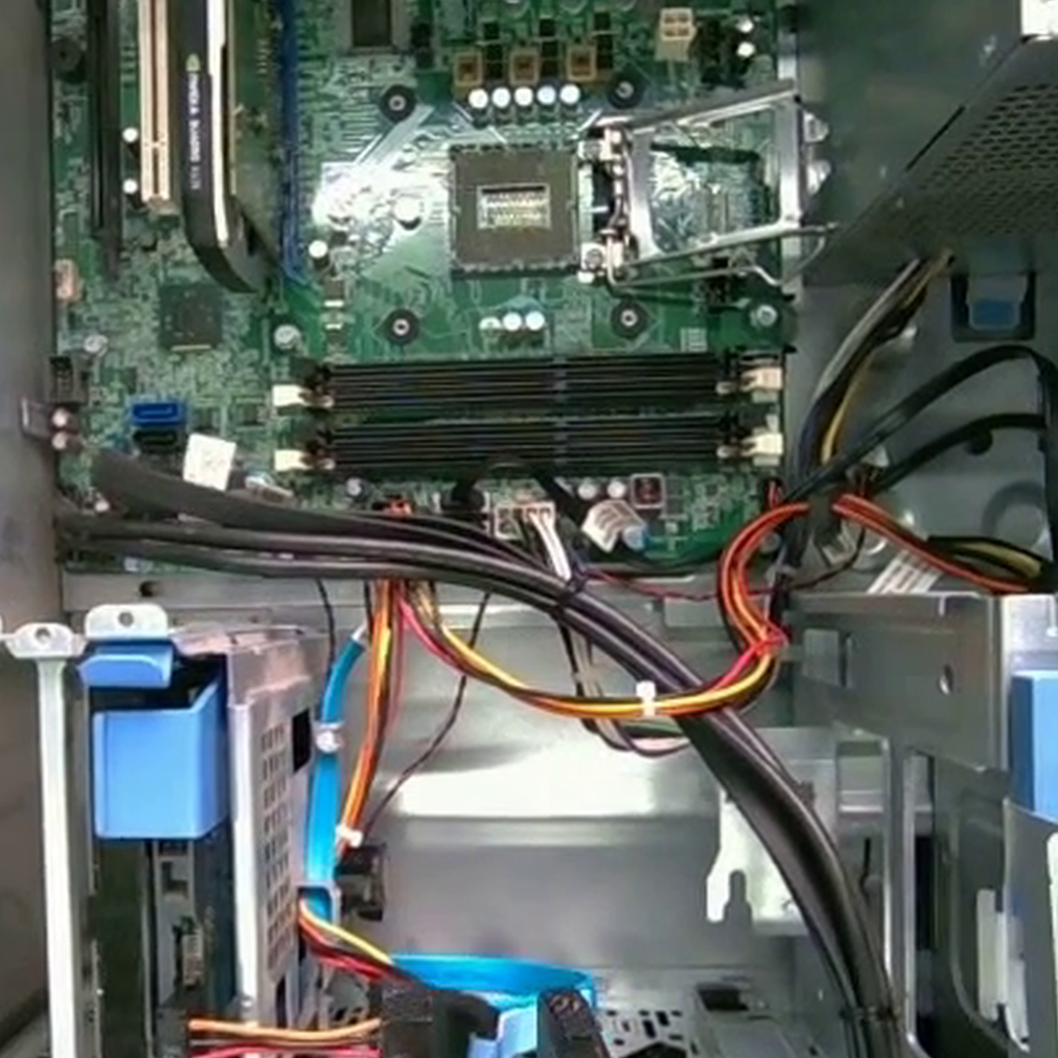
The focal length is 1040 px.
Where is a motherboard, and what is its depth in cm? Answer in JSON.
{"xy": [428, 247], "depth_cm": 34.4}
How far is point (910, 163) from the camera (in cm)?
25.2
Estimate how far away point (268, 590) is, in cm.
36.1
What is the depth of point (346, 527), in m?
0.281
